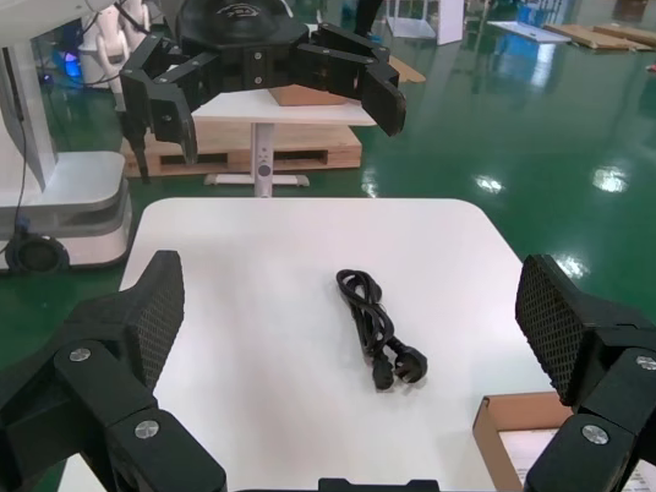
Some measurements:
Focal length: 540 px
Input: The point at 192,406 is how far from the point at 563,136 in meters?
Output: 3.17
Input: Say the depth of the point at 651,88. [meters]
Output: 3.95
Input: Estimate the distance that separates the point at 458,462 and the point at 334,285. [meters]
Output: 0.29
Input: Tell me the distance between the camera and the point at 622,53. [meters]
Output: 4.69
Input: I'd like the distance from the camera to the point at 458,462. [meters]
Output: 0.51
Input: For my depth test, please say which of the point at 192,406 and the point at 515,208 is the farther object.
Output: point at 515,208
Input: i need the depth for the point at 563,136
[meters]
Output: 3.20
